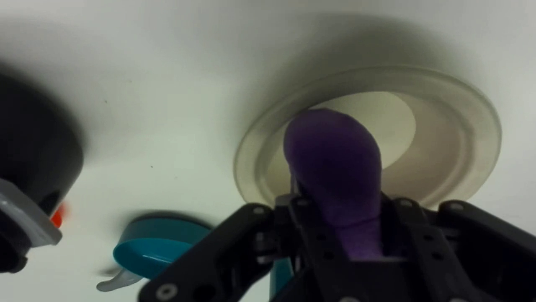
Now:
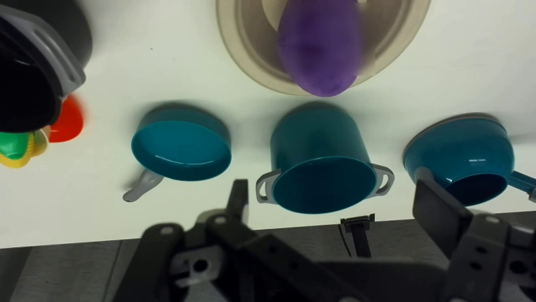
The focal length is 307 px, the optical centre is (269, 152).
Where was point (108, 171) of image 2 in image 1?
[85, 260]
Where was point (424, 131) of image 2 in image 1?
hidden
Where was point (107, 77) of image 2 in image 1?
[97, 184]
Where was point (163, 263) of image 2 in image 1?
on the gripper
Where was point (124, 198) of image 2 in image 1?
[98, 287]
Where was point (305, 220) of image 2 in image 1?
out of view
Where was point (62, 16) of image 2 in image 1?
[47, 156]
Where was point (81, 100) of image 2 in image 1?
[64, 200]
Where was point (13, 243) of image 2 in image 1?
out of view
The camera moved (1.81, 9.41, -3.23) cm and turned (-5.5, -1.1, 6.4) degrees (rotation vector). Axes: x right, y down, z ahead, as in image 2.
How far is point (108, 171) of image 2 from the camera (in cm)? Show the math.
In image 1: (85, 260)
Lens distortion: small
Without the rotation = (85, 260) rotated by (5.5, 1.1, -6.4) degrees = (109, 245)
Disparity in y = 245 - 171 = 74 px
Pixels from centre = 245 - 152 = 93 px
Depth = (focal length * move down - pixels from centre * move ahead) / disparity = (307 * 9.41 - 93 * (-3.23)) / 74 = (2888.87 - (-300.39)) / 74 = 3189.26 / 74 = 43.1 cm
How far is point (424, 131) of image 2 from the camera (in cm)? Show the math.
In image 1: hidden, so can't triangulate
Depth ~ 39.9 cm
